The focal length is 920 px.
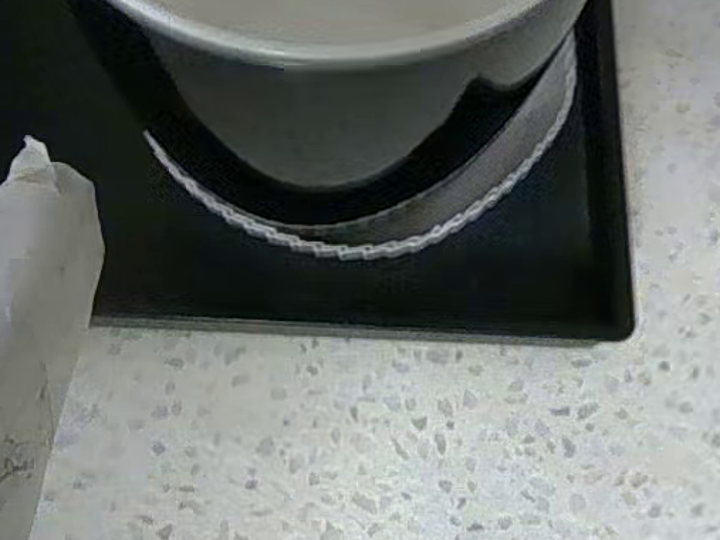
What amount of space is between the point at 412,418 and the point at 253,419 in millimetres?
35

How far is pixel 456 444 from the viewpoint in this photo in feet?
0.658

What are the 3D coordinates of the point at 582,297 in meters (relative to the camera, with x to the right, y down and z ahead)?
(0.051, 0.006, 0.210)

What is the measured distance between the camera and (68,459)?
0.642 ft

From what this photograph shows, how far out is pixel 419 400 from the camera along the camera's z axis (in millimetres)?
204

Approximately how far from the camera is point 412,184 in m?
0.189

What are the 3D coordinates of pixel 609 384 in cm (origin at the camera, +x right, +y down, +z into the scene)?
(5.7, 2.6, 20.6)

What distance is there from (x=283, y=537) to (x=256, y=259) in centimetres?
6.1

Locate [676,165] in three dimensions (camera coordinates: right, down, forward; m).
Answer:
(0.078, -0.026, 0.225)

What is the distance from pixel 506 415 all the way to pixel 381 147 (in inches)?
2.77

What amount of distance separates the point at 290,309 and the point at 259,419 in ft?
0.085

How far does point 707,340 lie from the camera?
21.1cm

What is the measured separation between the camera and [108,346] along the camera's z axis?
205 millimetres

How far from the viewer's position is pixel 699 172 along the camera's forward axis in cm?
22.4

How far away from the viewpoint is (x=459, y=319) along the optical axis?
0.206 meters

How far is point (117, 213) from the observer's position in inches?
8.36
